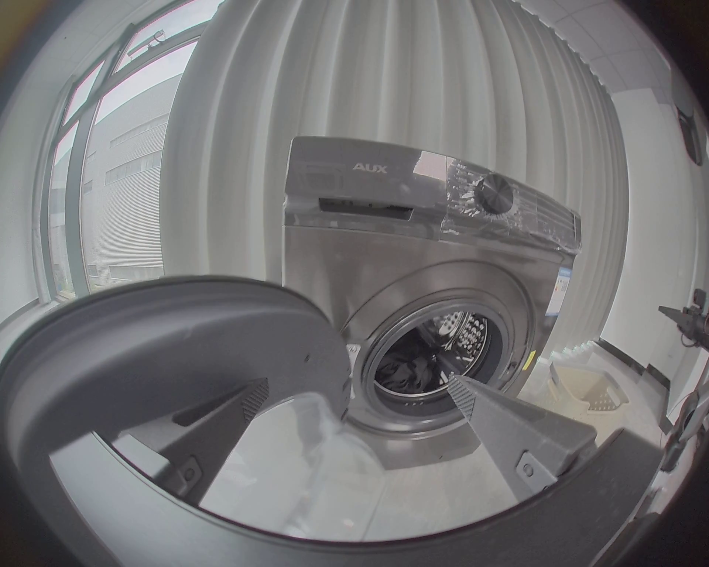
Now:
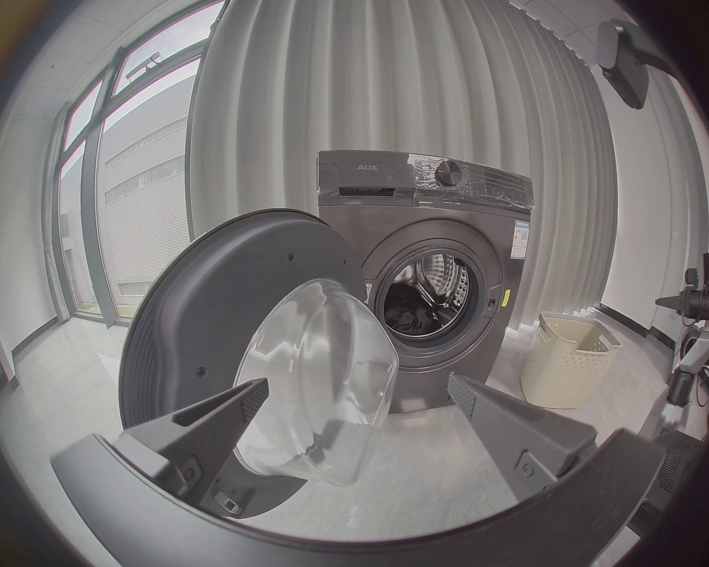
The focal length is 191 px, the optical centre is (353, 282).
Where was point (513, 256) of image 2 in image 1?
[548, 312]
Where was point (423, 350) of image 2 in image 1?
[419, 418]
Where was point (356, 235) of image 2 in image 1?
[342, 278]
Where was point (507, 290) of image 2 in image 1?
[533, 352]
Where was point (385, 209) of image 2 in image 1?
[394, 240]
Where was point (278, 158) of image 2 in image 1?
[262, 151]
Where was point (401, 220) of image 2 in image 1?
[417, 260]
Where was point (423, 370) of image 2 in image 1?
[416, 436]
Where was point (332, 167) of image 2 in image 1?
[313, 164]
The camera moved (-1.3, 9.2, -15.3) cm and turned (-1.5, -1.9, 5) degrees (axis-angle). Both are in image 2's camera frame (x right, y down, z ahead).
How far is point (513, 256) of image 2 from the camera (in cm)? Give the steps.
In image 1: (548, 312)
Lens distortion: too large to triangulate
Depth by eye ~ 43.9 cm
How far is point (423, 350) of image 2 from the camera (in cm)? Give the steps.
In image 1: (419, 418)
Lens distortion: too large to triangulate
Depth by eye ~ 53.3 cm
